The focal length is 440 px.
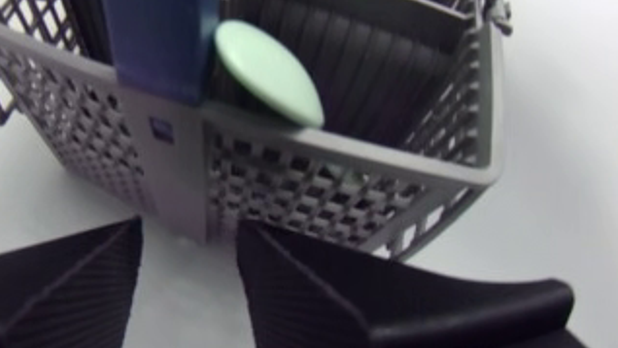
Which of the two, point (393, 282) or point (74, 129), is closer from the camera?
point (393, 282)

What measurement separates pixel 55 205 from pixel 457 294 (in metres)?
0.185

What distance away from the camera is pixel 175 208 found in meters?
0.155

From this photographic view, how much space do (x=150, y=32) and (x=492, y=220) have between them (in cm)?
20.6

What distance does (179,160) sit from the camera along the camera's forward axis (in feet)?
0.376

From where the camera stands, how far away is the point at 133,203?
0.602 feet

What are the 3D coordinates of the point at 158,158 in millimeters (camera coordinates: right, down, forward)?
(-42, -4, 117)

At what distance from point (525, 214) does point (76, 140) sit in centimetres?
22.9

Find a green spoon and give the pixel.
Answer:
(265, 76)

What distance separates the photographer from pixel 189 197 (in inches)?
5.49

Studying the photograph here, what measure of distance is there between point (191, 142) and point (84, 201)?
0.369 ft

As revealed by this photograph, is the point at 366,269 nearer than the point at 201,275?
Yes

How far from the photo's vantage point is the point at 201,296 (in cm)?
18.1

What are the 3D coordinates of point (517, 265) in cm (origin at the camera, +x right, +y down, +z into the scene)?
(11.6, 5.1, 21.8)

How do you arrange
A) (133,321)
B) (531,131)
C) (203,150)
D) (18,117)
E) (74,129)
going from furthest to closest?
1. (531,131)
2. (18,117)
3. (133,321)
4. (74,129)
5. (203,150)

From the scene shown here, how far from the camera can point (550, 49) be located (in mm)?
293

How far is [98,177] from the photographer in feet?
0.573

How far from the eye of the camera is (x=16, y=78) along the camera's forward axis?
114mm
